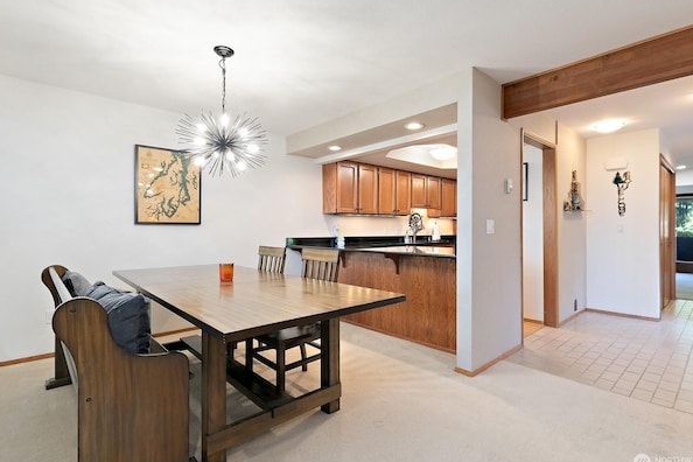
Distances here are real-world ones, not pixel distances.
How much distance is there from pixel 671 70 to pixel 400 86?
1.81m

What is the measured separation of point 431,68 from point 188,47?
5.76 feet

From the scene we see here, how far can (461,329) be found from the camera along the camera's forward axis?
2.72 meters

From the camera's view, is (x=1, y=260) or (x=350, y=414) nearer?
(x=350, y=414)

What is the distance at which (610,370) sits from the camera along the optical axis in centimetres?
275

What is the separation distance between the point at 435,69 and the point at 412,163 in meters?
2.61

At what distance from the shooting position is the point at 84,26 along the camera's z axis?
215 cm

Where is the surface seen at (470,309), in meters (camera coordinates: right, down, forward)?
(0.95, 0.60, 2.66)

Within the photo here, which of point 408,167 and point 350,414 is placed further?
point 408,167

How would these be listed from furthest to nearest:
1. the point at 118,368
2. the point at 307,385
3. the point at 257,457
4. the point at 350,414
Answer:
the point at 307,385
the point at 350,414
the point at 257,457
the point at 118,368

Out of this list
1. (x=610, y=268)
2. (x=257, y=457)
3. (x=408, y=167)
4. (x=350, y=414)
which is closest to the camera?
(x=257, y=457)

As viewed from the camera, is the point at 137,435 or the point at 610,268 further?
the point at 610,268

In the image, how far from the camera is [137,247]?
138 inches

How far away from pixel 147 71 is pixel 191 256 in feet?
6.18

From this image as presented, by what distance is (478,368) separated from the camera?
271 cm

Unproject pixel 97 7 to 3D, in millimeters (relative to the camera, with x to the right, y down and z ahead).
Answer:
(-1397, -1252, 1971)

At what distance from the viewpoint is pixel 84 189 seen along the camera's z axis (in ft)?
10.6

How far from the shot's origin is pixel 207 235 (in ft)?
13.0

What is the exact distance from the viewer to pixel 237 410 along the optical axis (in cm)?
219

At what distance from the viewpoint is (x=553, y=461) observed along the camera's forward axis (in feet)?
5.54

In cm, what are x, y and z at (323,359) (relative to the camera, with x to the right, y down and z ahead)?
(-14, 78, 212)

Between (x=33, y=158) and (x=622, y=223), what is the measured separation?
6338mm

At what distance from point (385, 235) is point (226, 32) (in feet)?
14.2
